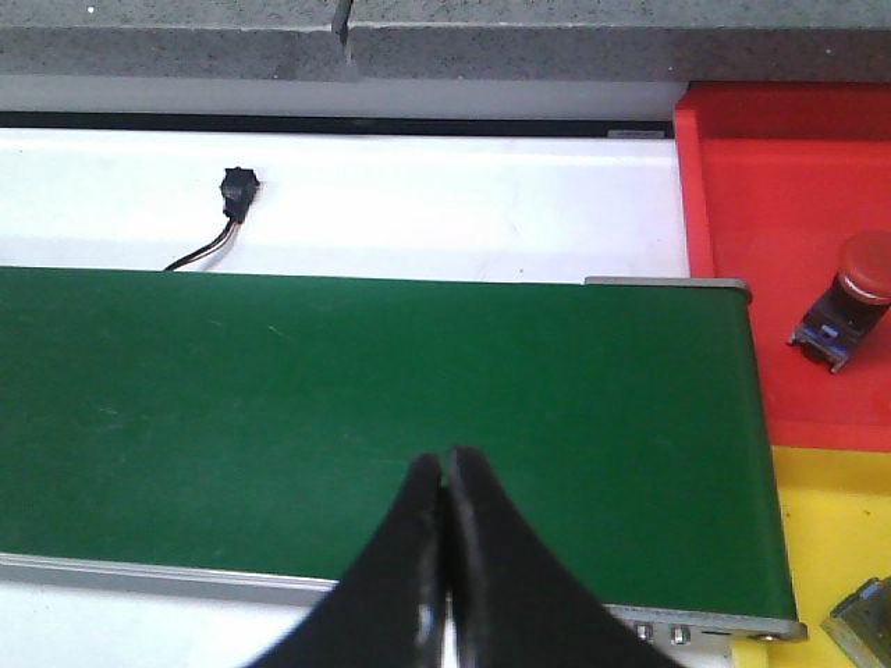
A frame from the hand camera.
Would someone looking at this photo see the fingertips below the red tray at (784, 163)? Yes
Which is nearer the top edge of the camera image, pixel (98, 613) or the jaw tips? The jaw tips
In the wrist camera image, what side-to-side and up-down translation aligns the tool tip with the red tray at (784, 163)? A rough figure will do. 9 in right, 0 in up
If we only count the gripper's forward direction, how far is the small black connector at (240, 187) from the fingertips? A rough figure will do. 15 in
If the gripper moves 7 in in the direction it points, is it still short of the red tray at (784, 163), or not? Yes
